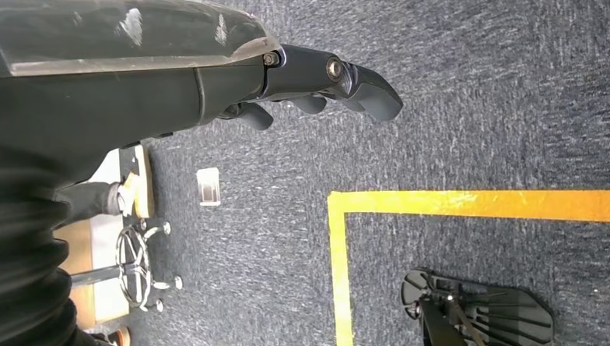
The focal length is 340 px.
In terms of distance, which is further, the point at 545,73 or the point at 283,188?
the point at 283,188

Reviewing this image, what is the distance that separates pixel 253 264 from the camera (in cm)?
75.8

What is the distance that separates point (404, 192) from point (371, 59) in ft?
0.810

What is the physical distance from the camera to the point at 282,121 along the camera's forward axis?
71.8 centimetres

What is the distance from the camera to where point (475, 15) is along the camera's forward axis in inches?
20.15

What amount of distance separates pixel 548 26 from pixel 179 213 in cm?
87.8

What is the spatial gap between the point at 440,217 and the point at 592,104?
9.74 inches

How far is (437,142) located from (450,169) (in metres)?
0.048

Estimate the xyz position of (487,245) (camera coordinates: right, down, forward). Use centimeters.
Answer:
(27.0, 10.7, 49.3)

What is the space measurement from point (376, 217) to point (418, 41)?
0.307 m

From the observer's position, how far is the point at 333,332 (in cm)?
63.9

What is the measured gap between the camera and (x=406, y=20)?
572mm

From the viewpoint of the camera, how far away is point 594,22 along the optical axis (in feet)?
1.419

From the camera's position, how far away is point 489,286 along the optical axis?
485 millimetres

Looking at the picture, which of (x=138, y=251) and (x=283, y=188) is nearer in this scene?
(x=283, y=188)

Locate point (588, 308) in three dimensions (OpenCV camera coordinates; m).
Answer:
(0.364, 0.175, 0.428)

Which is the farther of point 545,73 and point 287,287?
point 287,287

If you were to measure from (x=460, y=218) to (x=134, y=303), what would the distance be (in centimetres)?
100.9

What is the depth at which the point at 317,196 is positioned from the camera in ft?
2.176

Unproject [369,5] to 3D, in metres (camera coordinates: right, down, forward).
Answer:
(0.118, -0.307, 0.612)

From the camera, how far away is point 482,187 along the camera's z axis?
1.639 ft

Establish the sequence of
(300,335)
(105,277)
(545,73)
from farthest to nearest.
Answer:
(105,277), (300,335), (545,73)

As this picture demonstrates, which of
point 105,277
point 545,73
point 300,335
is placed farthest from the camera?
point 105,277
